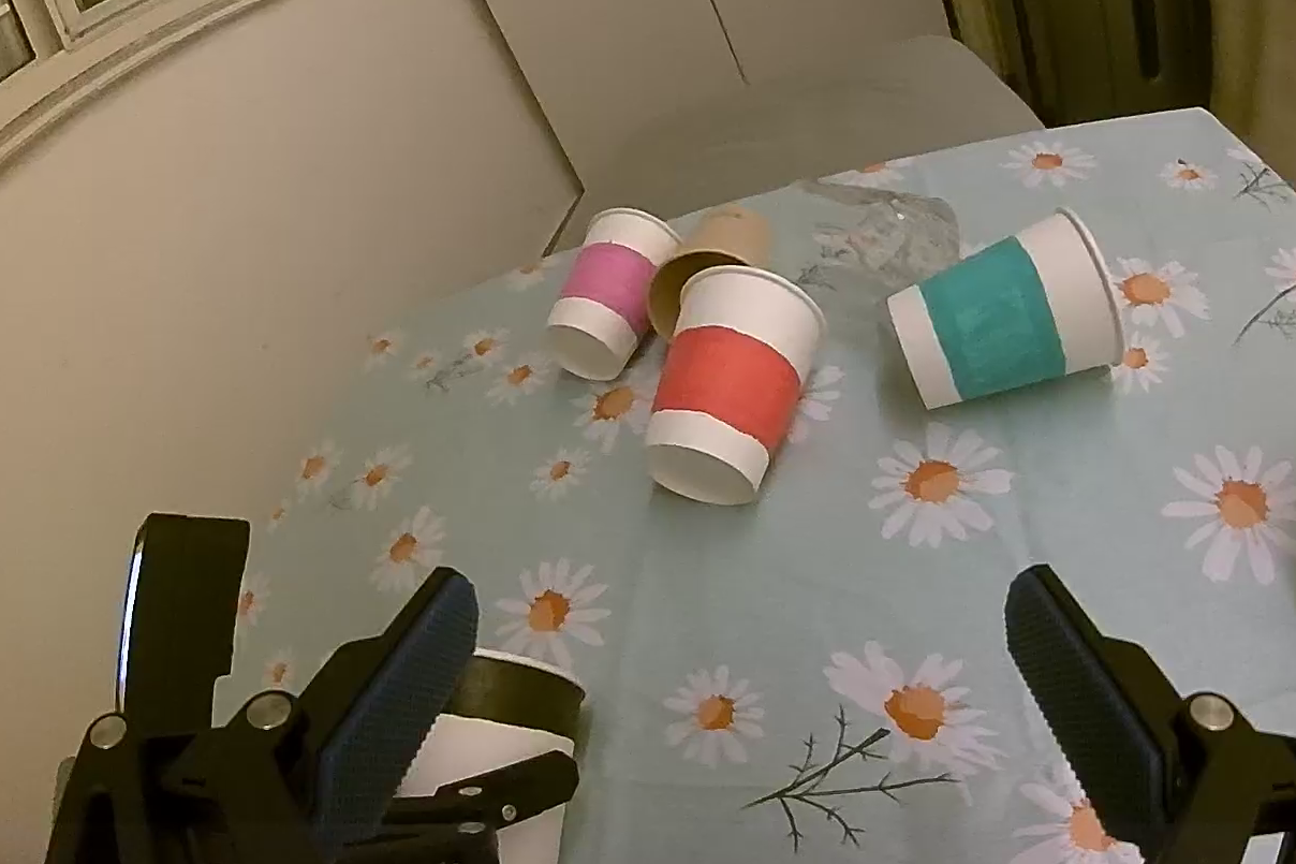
Query: How long is the red-banded cup seen at [747, 337]? Reply in plain English.
Result: My estimate is 10.8 centimeters.
Query: Please work out how wide the red-banded cup seen at [747, 337] is. Reply in plain English.
Result: I'd put it at 6.0 centimeters.
Query: Work out which of the teal-banded cup seen at [1027, 308] and the brown cup seen at [730, 235] is closer to the camera. Reply in plain English.
Result: The nearer one is the teal-banded cup.
